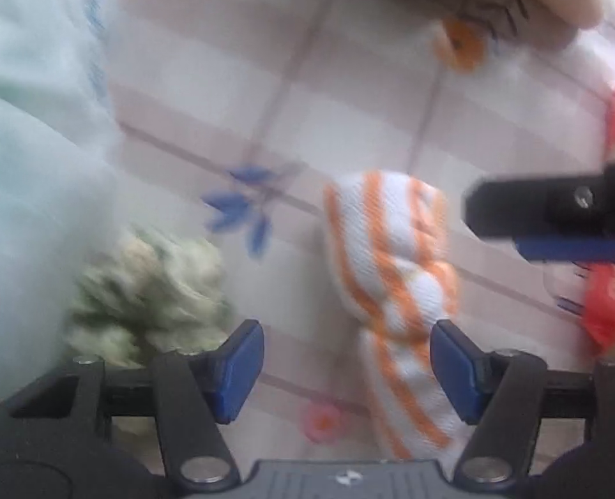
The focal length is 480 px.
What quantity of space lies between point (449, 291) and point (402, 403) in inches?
1.95

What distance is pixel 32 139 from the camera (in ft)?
0.446

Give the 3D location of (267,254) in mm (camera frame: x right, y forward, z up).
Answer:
(-19, 228, -2)

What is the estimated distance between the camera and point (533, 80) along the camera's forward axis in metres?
0.263

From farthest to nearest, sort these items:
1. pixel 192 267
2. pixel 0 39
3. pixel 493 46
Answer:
pixel 493 46
pixel 192 267
pixel 0 39

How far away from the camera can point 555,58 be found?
0.881 feet

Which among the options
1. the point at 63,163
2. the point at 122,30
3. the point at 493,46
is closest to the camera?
the point at 63,163

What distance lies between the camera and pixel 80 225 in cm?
15.3

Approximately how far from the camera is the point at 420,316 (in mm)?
181

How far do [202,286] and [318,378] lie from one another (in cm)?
7.7

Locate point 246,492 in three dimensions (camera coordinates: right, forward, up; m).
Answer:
(-0.009, 0.060, -0.033)

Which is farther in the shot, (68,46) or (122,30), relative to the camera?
(122,30)

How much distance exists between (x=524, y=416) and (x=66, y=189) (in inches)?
5.80

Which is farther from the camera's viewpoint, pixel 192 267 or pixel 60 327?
pixel 192 267

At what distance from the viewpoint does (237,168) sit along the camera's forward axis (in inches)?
9.03

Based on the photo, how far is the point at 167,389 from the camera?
0.286 ft

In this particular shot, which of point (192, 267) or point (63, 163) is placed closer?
point (63, 163)

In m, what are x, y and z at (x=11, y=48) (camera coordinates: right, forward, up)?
(-0.097, 0.124, 0.063)

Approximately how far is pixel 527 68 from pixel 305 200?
0.167 meters

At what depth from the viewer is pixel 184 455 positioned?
0.222ft

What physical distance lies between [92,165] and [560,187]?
0.497ft

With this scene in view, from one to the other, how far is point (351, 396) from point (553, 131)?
19.7 centimetres

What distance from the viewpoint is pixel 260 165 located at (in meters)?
0.231
